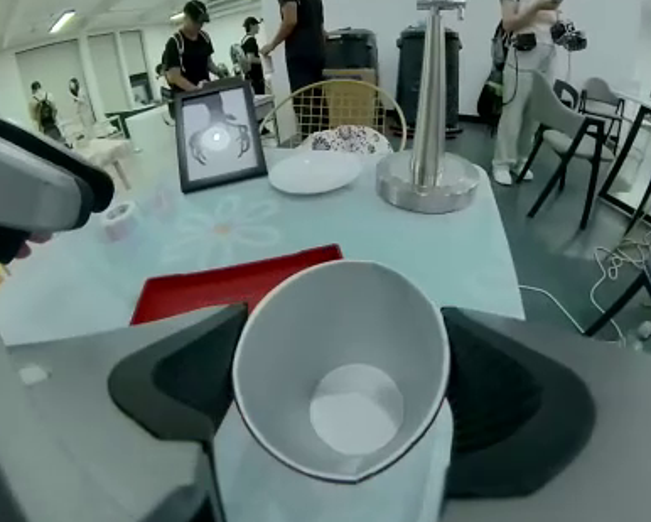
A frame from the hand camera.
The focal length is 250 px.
does the point at (132, 21) sit closer to the lens than the point at (319, 115) does
[A] No
[B] Yes
[A] No
ok so the point at (429, 27) and the point at (532, 206), which one is further away from the camera in this shot
[A] the point at (429, 27)
[B] the point at (532, 206)
[B] the point at (532, 206)
Is the camera more than 0.5 metres away from the point at (481, 245)?
[A] Yes
[B] No
[B] No
For this image, is the camera closer to the point at (329, 0) or not, when compared with the point at (130, 54)?
[A] No
[B] Yes
[B] Yes
